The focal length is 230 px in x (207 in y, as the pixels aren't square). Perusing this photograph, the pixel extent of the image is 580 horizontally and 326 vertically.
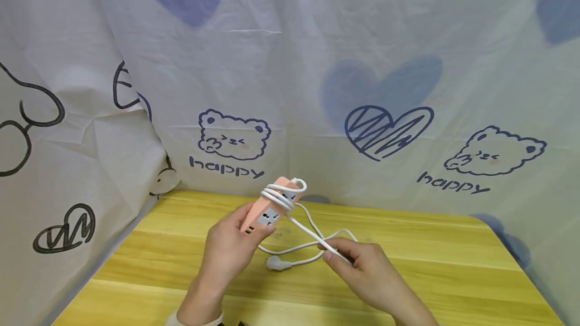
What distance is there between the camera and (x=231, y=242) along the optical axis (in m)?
0.34

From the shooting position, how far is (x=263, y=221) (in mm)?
398

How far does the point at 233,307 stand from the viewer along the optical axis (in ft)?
1.57

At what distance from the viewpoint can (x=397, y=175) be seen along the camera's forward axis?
0.61m

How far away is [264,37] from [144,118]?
34.4 cm

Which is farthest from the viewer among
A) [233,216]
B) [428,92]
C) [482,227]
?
[482,227]

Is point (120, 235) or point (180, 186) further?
point (180, 186)

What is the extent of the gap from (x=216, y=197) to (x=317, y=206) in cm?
32.9

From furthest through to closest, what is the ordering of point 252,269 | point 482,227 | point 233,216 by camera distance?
point 482,227 → point 252,269 → point 233,216

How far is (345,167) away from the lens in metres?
0.61

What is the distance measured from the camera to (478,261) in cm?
57.7

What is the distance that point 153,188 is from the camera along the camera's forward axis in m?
0.67

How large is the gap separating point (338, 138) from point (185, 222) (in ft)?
1.61

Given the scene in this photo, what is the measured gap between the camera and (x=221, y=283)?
313 millimetres

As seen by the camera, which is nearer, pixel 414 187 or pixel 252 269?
pixel 252 269

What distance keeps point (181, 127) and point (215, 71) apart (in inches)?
7.08

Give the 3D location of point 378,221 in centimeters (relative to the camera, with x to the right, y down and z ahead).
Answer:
(25.5, 19.1, 67.4)

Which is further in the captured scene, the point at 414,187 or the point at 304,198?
the point at 304,198

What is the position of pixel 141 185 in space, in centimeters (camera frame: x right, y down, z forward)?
(-39.4, 6.4, 59.5)

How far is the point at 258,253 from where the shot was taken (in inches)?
22.10

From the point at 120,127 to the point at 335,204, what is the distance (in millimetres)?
612

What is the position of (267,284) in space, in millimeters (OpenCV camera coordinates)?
(-53, 297, 501)

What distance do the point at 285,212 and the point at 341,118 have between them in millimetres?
254
